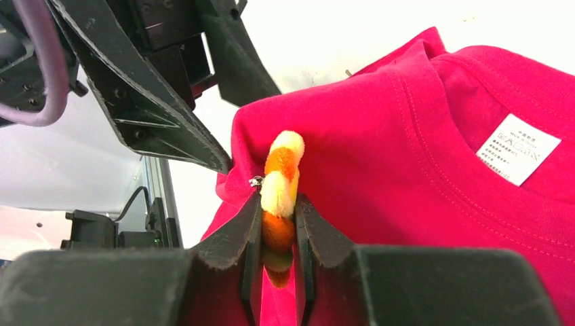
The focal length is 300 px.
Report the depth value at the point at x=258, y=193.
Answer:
0.139 meters
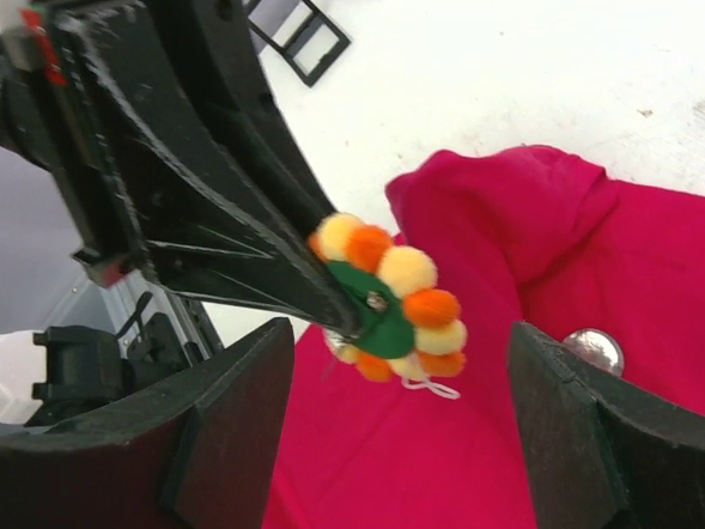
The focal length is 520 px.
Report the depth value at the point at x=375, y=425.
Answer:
0.427 meters
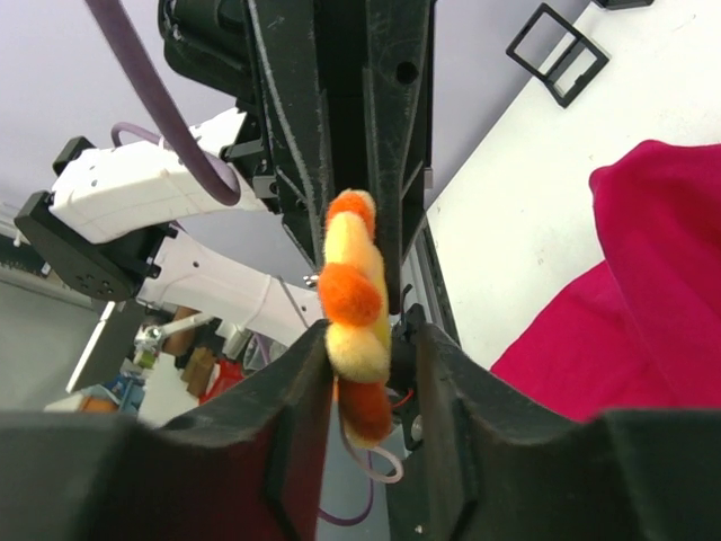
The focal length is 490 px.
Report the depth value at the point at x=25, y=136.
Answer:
0.700 meters
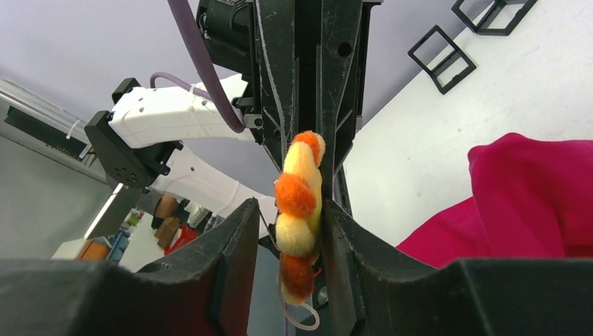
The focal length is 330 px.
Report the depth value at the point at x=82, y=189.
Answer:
2.788 meters
